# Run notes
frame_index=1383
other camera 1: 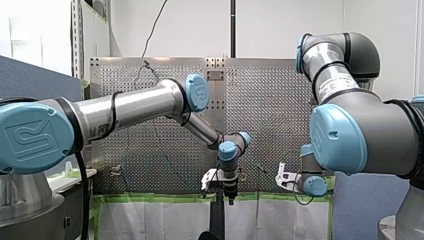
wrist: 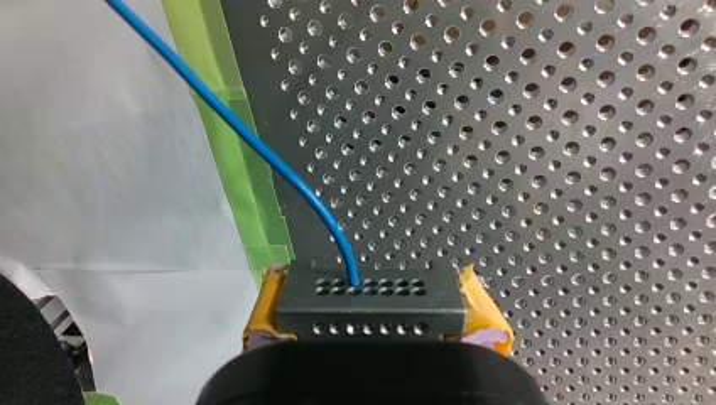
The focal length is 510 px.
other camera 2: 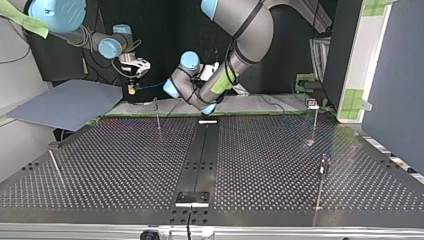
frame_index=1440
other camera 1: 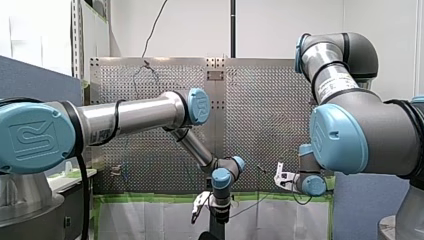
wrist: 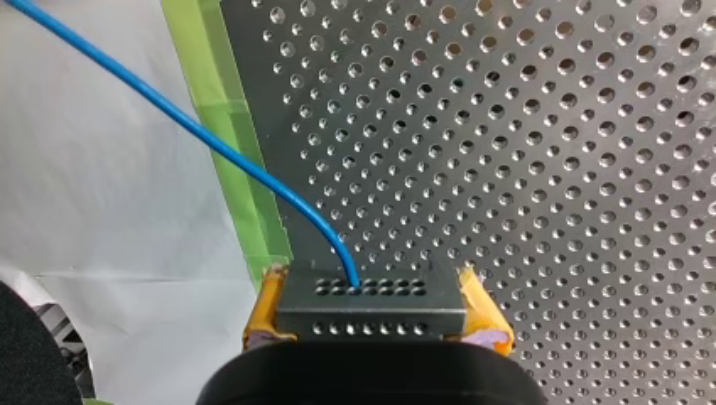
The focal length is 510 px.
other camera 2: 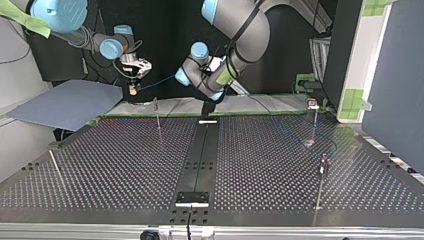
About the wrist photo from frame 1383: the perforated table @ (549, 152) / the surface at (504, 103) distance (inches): 1.7
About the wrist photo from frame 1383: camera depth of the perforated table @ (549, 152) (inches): 12.5
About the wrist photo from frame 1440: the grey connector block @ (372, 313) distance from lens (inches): 4.3
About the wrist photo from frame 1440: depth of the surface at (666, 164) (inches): 12.0
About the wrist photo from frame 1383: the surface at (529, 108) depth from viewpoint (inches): 12.0
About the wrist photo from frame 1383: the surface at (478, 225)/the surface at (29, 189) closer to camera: surface at (478, 225)
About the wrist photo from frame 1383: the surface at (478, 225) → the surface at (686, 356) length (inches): 7.3
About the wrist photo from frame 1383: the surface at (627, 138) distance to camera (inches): 11.9
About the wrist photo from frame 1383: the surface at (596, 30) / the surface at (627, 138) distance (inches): 2.7
